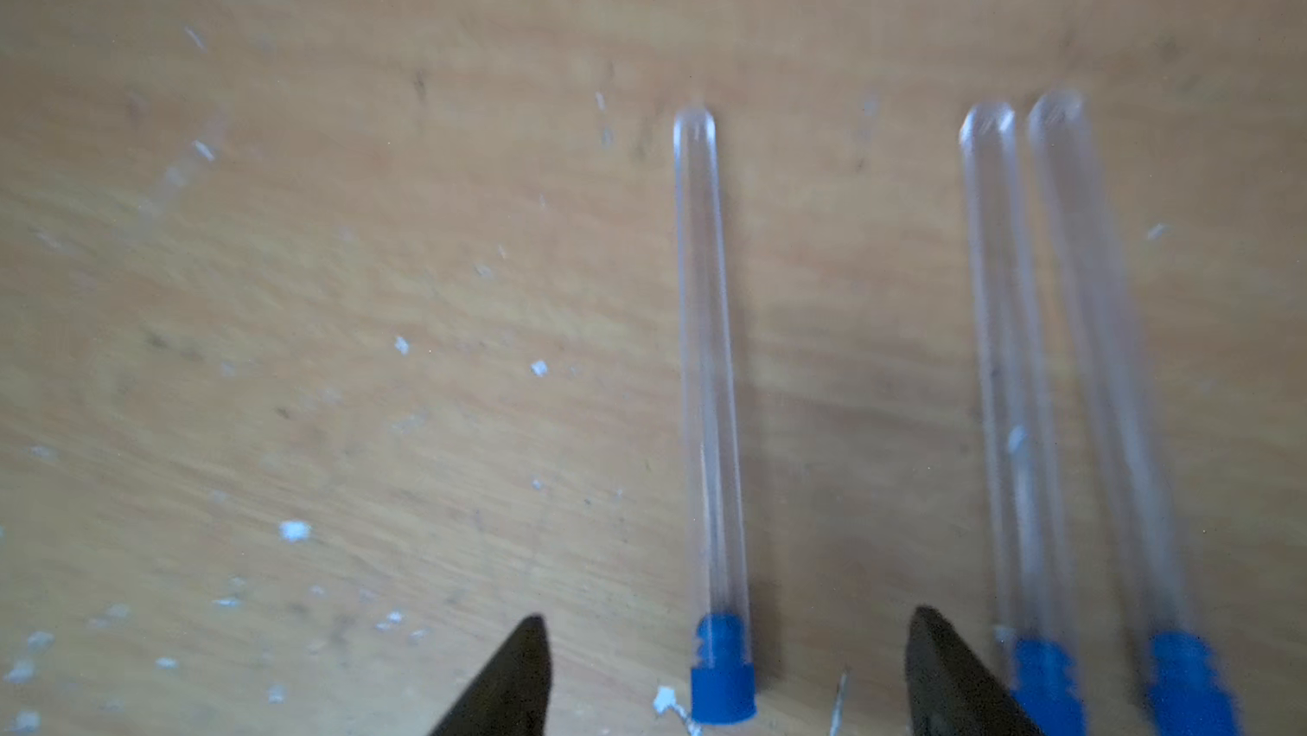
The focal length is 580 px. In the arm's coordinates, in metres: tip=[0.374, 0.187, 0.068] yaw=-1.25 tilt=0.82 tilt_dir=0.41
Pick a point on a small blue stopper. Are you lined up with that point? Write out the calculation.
Small blue stopper: at (725, 678)
Spot straight below the gripper: (741, 604)
Gap right in the image: about -0.004 m
Gap up in the image: about -0.015 m
Image right, in the arm's axes = (cos(yaw), sin(yaw)) = (cos(-1.25), sin(-1.25)) = (0.315, -0.949)
Image up, in the arm's axes = (-sin(yaw), cos(yaw)) = (0.949, 0.315)
Move = gap right * image right + gap up * image up = -0.004 * (0.315, -0.949) + (-0.015) * (0.949, 0.315) = (-0.015, -0.001) m
Target = tip + move = (0.374, 0.187) + (-0.015, -0.001) = (0.359, 0.186) m
Distance to move = sqrt((-0.015)^2 + (-0.001)^2) = 0.015 m
Lined up (within 0.02 m)? 0.015 < 0.02, so yes
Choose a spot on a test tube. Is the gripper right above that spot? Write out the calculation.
Test tube: at (1192, 707)
Spot straight below the gripper: (741, 604)
Gap right in the image: about 0.099 m
Gap up in the image: about -0.017 m
Image right, in the arm's axes = (cos(yaw), sin(yaw)) = (cos(-1.25), sin(-1.25)) = (0.315, -0.949)
Image up, in the arm's axes = (-sin(yaw), cos(yaw)) = (0.949, 0.315)
Move = gap right * image right + gap up * image up = 0.099 * (0.315, -0.949) + (-0.017) * (0.949, 0.315) = (0.015, -0.099) m
Target = tip + move = (0.374, 0.187) + (0.015, -0.099) = (0.389, 0.088) m
Distance to move = sqrt(0.015^2 + (-0.099)^2) = 0.100 m
Lined up (within 0.02 m)? 0.100 >= 0.02, so no
